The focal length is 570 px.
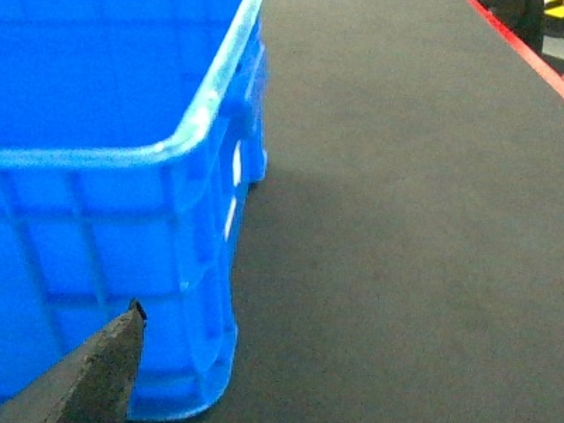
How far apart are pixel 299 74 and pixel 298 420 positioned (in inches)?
23.99

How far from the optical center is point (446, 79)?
0.805m

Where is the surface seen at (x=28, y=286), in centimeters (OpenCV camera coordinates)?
(-11.8, 3.5, 27.0)

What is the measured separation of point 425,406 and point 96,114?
0.404 m

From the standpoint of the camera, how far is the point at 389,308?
395mm

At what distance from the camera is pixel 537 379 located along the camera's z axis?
1.109 ft

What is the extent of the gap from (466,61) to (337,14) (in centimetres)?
34.8

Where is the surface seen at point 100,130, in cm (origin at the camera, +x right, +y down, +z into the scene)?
(-17.7, -8.0, 56.0)

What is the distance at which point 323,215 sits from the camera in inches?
19.68

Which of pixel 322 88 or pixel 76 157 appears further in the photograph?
pixel 322 88

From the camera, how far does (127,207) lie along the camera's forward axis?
24.4cm

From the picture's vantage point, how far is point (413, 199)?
522 millimetres

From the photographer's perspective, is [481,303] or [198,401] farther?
[481,303]

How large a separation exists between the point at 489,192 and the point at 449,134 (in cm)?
13.5

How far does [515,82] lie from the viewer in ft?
2.613

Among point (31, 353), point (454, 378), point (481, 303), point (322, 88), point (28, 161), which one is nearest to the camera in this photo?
point (28, 161)

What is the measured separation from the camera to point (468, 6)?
1175 mm

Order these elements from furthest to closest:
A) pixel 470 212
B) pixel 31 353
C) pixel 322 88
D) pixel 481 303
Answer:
pixel 322 88
pixel 470 212
pixel 481 303
pixel 31 353

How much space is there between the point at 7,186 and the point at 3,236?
1.07 inches

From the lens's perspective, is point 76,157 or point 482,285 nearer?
point 76,157

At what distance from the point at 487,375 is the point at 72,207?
259 millimetres

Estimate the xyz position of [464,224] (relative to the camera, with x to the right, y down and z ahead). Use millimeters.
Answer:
(159, 12, 483)

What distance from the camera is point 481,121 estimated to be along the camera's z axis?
0.678 meters
